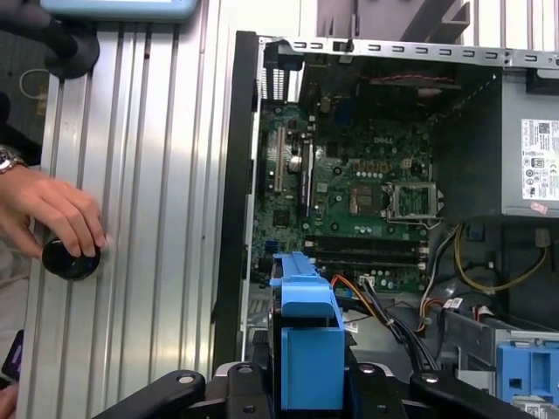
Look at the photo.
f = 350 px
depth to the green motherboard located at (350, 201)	18.1 inches
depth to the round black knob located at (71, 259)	16.6 inches
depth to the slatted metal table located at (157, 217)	18.9 inches
